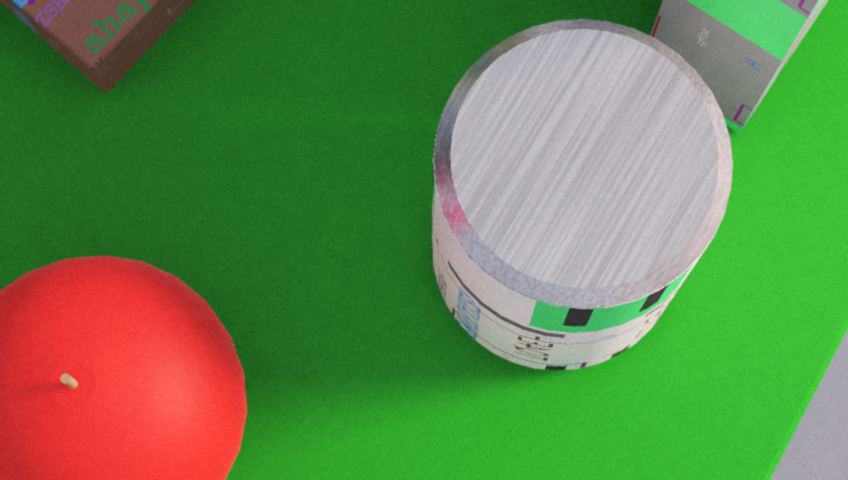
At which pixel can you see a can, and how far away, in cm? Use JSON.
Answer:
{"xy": [574, 190], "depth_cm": 46.4}

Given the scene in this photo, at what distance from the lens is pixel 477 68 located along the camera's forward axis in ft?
1.552

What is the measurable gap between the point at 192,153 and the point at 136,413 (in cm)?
11.5

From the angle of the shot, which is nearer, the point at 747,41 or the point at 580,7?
the point at 747,41

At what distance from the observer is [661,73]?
471 mm

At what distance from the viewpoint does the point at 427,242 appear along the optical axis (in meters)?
0.574

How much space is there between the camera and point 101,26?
0.562 metres

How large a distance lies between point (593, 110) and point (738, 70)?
0.274 ft

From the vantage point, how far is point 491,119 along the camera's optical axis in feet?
1.536

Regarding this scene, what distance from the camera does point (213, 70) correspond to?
586 millimetres

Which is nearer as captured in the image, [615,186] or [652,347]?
[615,186]

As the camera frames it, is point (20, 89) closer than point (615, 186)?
No

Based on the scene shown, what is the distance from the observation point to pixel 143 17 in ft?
1.849

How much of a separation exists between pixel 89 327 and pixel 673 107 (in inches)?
6.33

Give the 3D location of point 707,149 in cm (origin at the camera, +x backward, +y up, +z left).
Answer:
(-46.6, 2.2, -7.0)

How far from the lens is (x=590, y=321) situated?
481mm

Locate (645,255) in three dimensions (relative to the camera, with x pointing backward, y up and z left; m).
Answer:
(-0.461, -0.004, -0.054)

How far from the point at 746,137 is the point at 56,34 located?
211 mm
